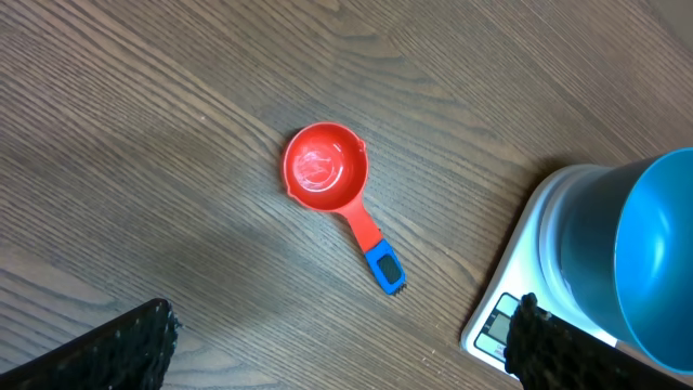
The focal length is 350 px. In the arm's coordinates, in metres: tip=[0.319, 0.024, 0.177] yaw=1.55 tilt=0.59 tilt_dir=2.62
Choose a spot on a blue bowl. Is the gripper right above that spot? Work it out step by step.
Blue bowl: pixel (653, 313)
Going straight down, the gripper lands at: (271, 250)
Offset right in the image ~ 0.332 m
Offset up in the image ~ -0.058 m
Image right, in the arm's axes = (cos(yaw), sin(yaw)) = (cos(1.55), sin(1.55)) = (0.021, 1.000)
Image up, in the arm's axes = (-sin(yaw), cos(yaw)) = (-1.000, 0.021)
Move = offset right * image right + offset up * image up = 0.332 * (0.021, 1.000) + (-0.058) * (-1.000, 0.021) = (0.065, 0.331) m
Goal = tip + move = (0.319, 0.024) + (0.065, 0.331) = (0.384, 0.355) m
Length of the move = sqrt(0.065**2 + 0.331**2) = 0.337 m
Lined up (within 0.02 m)? 0.337 >= 0.02, so no
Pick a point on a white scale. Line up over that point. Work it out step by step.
White scale: pixel (527, 272)
Going straight down, the gripper lands at: (271, 250)
Offset right in the image ~ 0.221 m
Offset up in the image ~ -0.021 m
Image right, in the arm's axes = (cos(yaw), sin(yaw)) = (cos(1.55), sin(1.55)) = (0.021, 1.000)
Image up, in the arm's axes = (-sin(yaw), cos(yaw)) = (-1.000, 0.021)
Move = offset right * image right + offset up * image up = 0.221 * (0.021, 1.000) + (-0.021) * (-1.000, 0.021) = (0.026, 0.221) m
Goal = tip + move = (0.319, 0.024) + (0.026, 0.221) = (0.345, 0.245) m
Length of the move = sqrt(0.026**2 + 0.221**2) = 0.223 m
Lined up already (within 0.02 m)? 0.223 >= 0.02, so no
